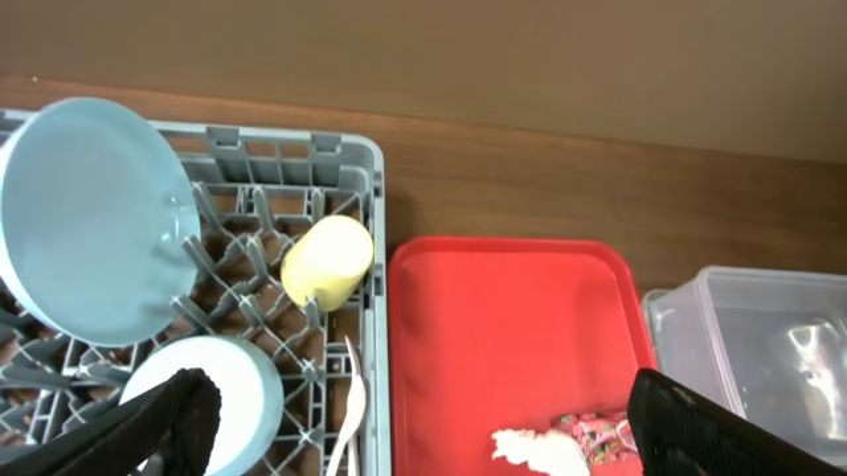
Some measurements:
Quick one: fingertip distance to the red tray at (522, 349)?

The gap is 15.7 in.

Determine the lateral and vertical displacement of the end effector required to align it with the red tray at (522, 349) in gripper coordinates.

The alignment correction needed for the red tray at (522, 349) in the gripper's own frame is 4.2 in to the right and 9.6 in down.

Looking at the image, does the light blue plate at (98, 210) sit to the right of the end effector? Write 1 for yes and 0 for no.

0

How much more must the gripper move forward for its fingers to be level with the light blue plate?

9.1 in ahead.

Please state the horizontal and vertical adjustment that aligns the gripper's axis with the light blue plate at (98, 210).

It's 9.9 in to the left and 2.1 in down in the gripper's frame.

